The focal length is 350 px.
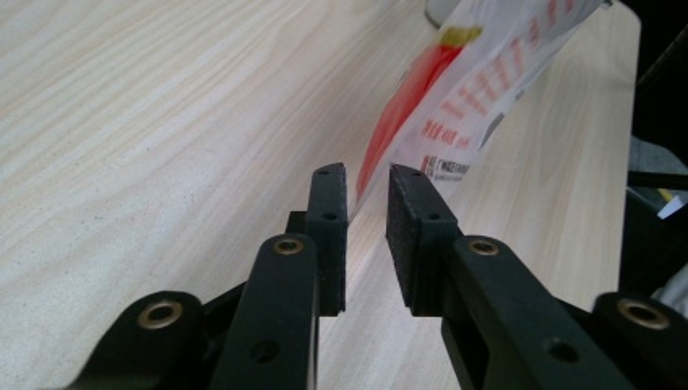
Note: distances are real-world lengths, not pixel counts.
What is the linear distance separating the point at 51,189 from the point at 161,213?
0.045m

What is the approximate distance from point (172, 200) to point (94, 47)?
0.101m

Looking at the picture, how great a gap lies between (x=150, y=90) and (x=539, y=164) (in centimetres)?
25.0

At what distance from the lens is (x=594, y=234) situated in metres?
0.231

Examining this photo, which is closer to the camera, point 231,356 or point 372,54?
point 231,356

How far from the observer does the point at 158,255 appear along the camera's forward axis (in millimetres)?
151

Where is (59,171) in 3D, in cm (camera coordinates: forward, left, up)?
(15.4, 12.6, 1.1)

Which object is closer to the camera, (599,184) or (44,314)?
(44,314)

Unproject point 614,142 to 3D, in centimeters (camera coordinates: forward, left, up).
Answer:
(28.5, -22.0, 4.3)

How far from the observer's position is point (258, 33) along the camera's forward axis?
226 mm

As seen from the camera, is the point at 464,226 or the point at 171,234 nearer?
the point at 171,234

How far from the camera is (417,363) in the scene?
162 millimetres

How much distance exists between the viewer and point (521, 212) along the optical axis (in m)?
0.222

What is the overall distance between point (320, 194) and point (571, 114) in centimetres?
27.9

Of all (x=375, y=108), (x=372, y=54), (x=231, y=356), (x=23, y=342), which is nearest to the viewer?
(x=231, y=356)

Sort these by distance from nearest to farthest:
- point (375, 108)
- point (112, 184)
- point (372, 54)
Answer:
point (112, 184), point (375, 108), point (372, 54)

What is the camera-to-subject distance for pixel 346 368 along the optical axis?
0.152m

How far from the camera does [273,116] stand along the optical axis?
0.200 meters

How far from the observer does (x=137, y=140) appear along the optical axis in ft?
0.561

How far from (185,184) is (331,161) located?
0.250 feet

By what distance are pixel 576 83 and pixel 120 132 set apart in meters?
0.350

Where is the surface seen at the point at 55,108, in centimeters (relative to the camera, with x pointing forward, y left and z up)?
(16.7, 13.7, 4.2)

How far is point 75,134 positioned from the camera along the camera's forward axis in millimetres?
164
